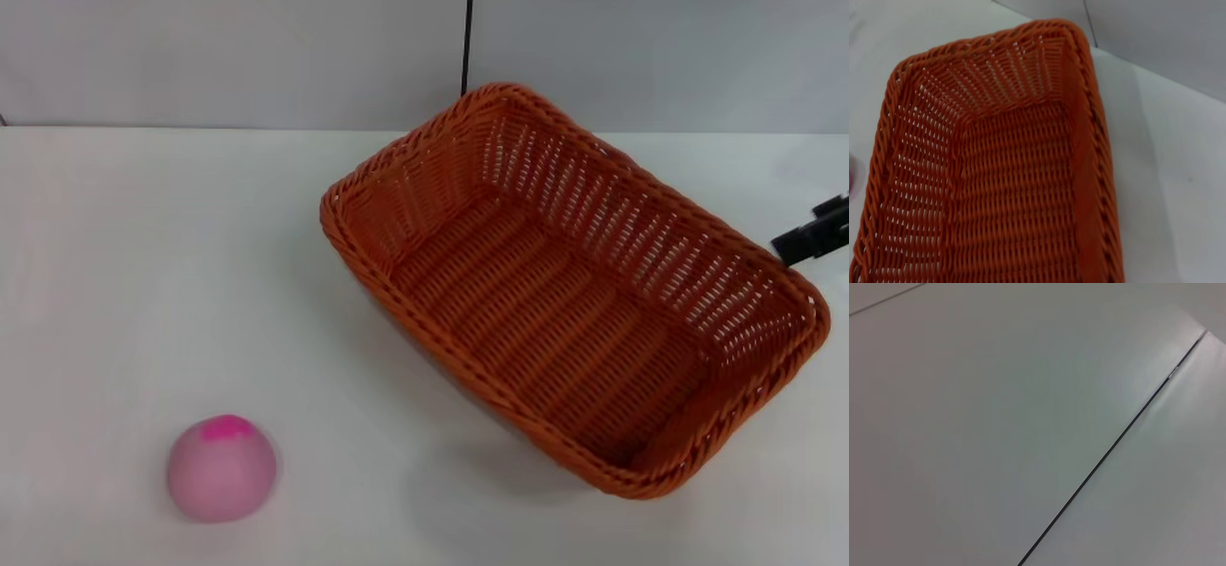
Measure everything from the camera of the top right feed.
Can you tell how far the spot at x=869, y=62 is from the camera?
Close to 523 mm.

Can you tell how far the empty orange basket located at x=1008, y=176 is from the camera?
Close to 383 mm.

Can you tell how far the spot at x=975, y=179 is from the camera?
Close to 394 mm.

Can you tell how far the spot at x=1052, y=254 is from the camera?
Close to 332 mm.

Can you tell how far the spot at x=1022, y=260 is from the camera?
Close to 338 mm.

Can you tell how far the spot at x=980, y=27 is from the camera?
Close to 492 mm.

Roughly how far is the spot at x=1052, y=254 from the spot at x=980, y=27 in the actual scene?
The distance is about 321 mm.

